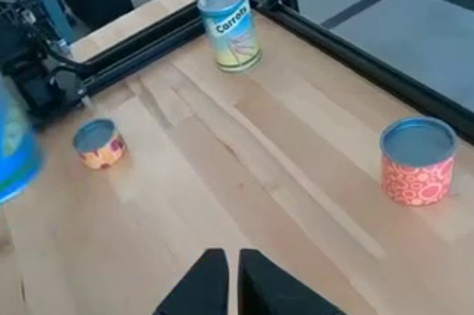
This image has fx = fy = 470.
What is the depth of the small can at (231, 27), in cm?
63.0
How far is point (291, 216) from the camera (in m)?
0.488
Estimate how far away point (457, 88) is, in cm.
169.2
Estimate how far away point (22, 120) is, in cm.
25.8
